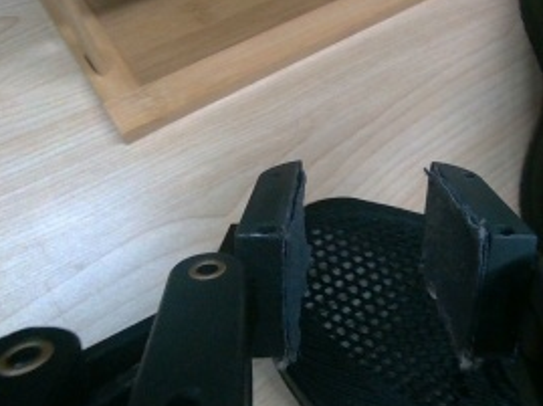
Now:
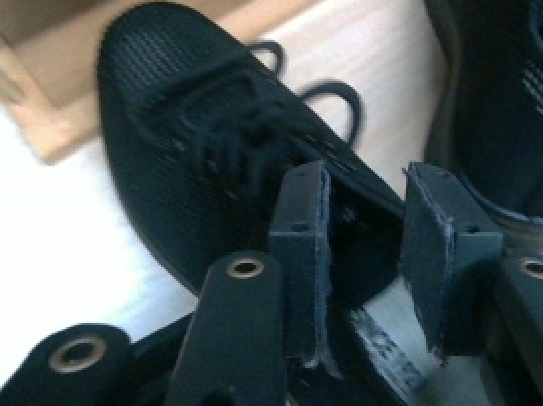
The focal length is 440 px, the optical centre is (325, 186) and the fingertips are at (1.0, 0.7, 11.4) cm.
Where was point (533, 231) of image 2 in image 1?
out of view
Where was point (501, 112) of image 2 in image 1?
out of view
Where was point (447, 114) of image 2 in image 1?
out of view
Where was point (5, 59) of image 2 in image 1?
[88, 26]
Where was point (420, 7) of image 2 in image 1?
[518, 20]
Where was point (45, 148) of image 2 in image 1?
[124, 123]
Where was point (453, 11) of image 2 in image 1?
out of view
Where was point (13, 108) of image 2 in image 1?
[93, 77]
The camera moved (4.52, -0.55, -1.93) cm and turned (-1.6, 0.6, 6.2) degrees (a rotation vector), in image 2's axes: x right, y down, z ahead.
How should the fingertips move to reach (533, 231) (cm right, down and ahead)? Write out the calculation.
Match in image 1: out of view, so can't triangulate
Depth ≈ 20.4 cm
Right of the camera = (x - centre x) · depth / focal length = (533 - 325) · 20.4 / 440 = 9.6 cm
Down from the camera = (y - centre y) · depth / focal length = (231 - 186) · 20.4 / 440 = 2.1 cm
Offset = (right, down, depth) - fingertips = (9.6, 2.1, 20.4) - (1.0, 0.7, 11.4) = (8.6, 1.4, 9.0) cm
Would closing now pinch that exact spot? no
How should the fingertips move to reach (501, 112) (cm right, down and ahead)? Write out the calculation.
Match in image 1: out of view, so can't triangulate
Depth ≈ 19.2 cm
Right of the camera = (x - centre x) · depth / focal length = (501 - 325) · 19.2 / 440 = 7.7 cm
Down from the camera = (y - centre y) · depth / focal length = (112 - 186) · 19.2 / 440 = -3.2 cm
Offset = (right, down, depth) - fingertips = (7.7, -3.2, 19.2) - (1.0, 0.7, 11.4) = (6.7, -3.9, 7.8) cm
Would closing now pinch that exact spot? no
